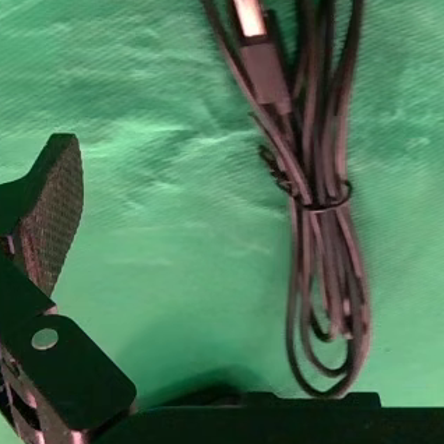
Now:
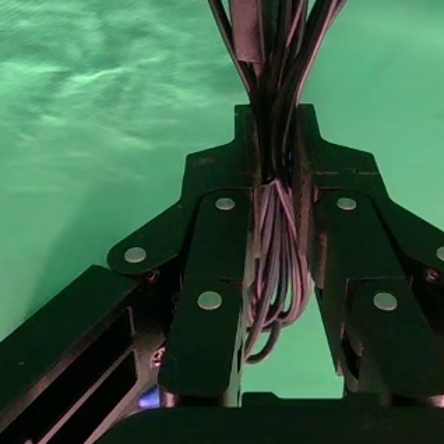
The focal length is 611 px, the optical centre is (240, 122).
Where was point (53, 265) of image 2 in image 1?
[158, 344]
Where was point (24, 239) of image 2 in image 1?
[126, 316]
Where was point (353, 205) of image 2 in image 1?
on the gripper
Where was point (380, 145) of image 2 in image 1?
out of view
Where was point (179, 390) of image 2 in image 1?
on the gripper
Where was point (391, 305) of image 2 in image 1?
on the gripper
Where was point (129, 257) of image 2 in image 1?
on the gripper
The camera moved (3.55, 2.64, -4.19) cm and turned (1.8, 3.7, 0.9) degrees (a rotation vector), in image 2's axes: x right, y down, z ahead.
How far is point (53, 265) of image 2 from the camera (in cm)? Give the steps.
In image 1: (158, 344)
Lens distortion: small
Corrected for the turn = (158, 344) rotated by (-1.8, -3.7, -0.9) degrees = (120, 370)
Disparity in y = 370 - 265 = 105 px
Pixels from centre = 370 - 122 = 248 px
Depth = (focal length * move down - pixels from centre * move ahead) / disparity = (611 * 2.64 - 248 * (-4.19)) / 105 = (1613.04 - (-1039.12)) / 105 = 2652.16 / 105 = 25.3 cm
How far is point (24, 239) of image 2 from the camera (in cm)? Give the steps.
In image 1: (126, 316)
Lens distortion: small
Corrected for the turn = (126, 316) rotated by (-1.8, -3.7, -0.9) degrees = (86, 342)
Disparity in y = 342 - 239 = 103 px
Pixels from centre = 342 - 122 = 220 px
Depth = (focal length * move down - pixels from centre * move ahead) / disparity = (611 * 2.64 - 220 * (-4.19)) / 103 = (1613.04 - (-921.8)) / 103 = 2534.84 / 103 = 24.6 cm
